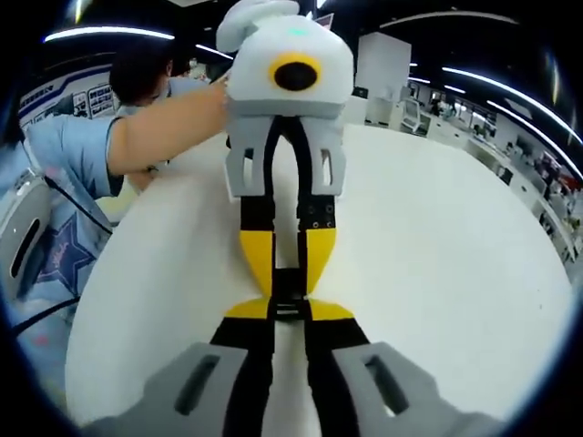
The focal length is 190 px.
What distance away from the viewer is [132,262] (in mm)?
128

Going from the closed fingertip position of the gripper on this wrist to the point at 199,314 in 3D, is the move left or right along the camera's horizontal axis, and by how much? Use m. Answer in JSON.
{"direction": "left", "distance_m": 0.072}

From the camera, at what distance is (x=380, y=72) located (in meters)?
2.950

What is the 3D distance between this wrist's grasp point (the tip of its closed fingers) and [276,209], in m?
0.094

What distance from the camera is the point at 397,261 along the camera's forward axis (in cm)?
14.6

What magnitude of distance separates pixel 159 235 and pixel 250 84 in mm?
158

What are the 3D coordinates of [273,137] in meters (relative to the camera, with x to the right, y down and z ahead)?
(-0.011, -0.050, 0.114)

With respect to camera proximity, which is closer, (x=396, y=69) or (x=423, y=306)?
(x=423, y=306)

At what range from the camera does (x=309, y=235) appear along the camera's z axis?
122 millimetres

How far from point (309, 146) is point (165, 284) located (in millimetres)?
144

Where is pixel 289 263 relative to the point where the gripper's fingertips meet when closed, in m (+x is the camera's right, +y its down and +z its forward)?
(-0.013, -0.020, 0.016)

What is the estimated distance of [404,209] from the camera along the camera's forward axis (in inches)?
7.98

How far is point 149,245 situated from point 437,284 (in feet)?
0.870

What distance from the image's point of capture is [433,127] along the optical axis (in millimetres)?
1963

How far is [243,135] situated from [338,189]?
0.067 m

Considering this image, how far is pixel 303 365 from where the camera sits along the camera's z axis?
0.087 meters

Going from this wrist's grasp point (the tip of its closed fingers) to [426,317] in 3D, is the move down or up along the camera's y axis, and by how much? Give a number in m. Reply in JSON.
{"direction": "down", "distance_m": 0.020}

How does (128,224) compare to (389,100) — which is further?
(389,100)

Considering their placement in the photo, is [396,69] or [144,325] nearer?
[144,325]

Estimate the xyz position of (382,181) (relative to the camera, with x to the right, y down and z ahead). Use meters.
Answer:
(0.131, -0.051, 0.252)

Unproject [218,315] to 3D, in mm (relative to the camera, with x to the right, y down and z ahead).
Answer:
(-48, 65, 108)

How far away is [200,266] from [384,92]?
4526 millimetres

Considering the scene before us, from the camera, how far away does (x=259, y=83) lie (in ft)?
0.257

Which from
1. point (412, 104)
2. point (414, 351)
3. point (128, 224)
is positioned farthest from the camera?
point (412, 104)

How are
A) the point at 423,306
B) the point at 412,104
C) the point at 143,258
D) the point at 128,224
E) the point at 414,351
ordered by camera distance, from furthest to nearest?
1. the point at 412,104
2. the point at 128,224
3. the point at 143,258
4. the point at 423,306
5. the point at 414,351

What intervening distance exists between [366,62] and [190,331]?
4.934 meters

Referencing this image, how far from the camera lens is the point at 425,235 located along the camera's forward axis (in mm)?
171
